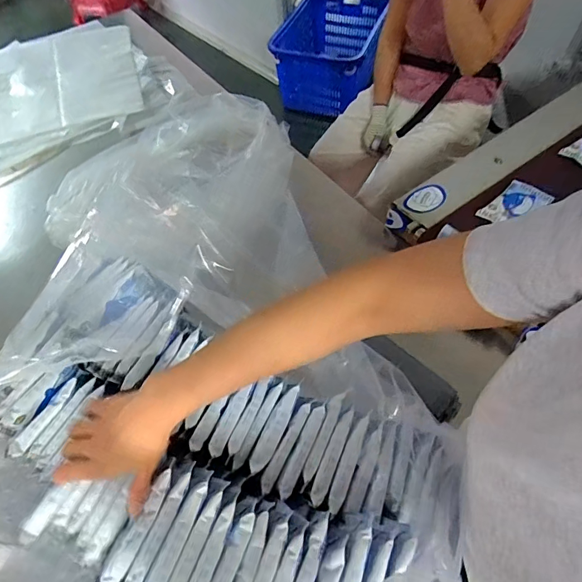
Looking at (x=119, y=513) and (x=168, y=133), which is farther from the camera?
(x=168, y=133)

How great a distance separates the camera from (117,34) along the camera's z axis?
156.0 cm

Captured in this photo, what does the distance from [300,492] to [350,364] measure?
0.553 ft

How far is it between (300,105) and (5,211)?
197.6 centimetres

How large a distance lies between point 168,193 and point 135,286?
0.468 meters

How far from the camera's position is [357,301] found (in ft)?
1.138

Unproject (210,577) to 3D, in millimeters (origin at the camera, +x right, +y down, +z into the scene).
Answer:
(-76, 271, 394)

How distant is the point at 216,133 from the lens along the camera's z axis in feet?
3.805

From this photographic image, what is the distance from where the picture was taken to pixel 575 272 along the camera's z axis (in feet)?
0.778

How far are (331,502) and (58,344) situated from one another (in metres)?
0.412

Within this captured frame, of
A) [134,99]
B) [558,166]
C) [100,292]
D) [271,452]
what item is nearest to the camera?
[271,452]

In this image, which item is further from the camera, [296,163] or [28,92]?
[28,92]

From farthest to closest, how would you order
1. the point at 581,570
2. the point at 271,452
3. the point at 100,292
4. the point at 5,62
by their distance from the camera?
1. the point at 5,62
2. the point at 100,292
3. the point at 271,452
4. the point at 581,570

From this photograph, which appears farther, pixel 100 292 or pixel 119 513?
pixel 100 292

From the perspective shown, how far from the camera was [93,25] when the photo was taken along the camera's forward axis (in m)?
1.636

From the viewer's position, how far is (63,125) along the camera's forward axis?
4.173ft

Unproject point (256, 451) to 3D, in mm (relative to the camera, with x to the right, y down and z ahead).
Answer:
(-42, 197, 510)

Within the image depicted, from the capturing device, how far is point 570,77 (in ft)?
5.121

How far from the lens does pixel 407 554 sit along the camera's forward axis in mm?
403

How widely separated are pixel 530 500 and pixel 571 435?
0.163 ft

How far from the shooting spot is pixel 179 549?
400 millimetres

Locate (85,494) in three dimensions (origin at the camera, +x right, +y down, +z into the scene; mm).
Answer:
(-212, 209, 428)

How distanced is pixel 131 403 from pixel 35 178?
1.058 meters
